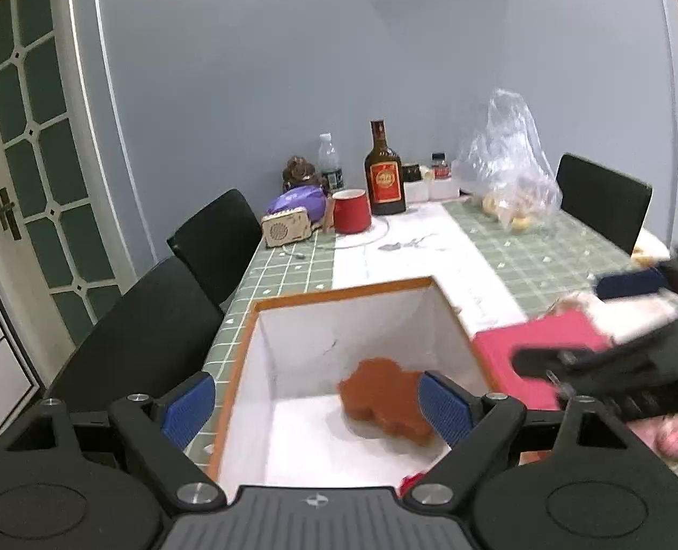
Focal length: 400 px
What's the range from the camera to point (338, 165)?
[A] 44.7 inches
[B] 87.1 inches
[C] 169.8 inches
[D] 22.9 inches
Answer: [A]
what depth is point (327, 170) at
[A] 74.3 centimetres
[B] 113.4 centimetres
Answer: [B]
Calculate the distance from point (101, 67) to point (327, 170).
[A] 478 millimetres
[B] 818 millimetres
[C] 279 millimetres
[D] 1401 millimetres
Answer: [B]
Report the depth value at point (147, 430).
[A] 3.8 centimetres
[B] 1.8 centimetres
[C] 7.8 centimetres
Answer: [C]
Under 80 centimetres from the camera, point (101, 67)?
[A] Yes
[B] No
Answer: [B]
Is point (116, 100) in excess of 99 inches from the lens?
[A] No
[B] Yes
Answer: [A]
